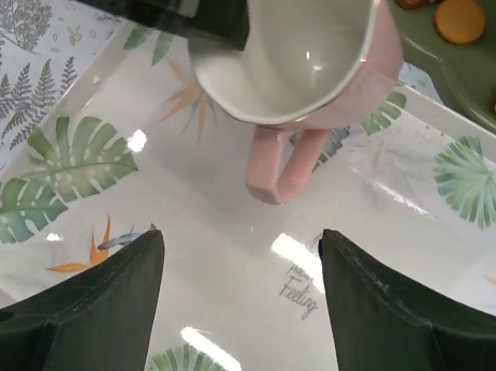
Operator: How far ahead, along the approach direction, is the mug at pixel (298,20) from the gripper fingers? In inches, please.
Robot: 4.5 inches
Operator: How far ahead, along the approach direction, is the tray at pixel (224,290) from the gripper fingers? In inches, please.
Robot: 2.2 inches
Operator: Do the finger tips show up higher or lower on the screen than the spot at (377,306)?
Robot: Higher
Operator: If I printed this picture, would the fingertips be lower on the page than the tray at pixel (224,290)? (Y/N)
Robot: N
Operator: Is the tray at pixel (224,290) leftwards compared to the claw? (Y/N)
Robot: Y
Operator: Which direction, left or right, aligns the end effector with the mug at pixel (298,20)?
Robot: Right
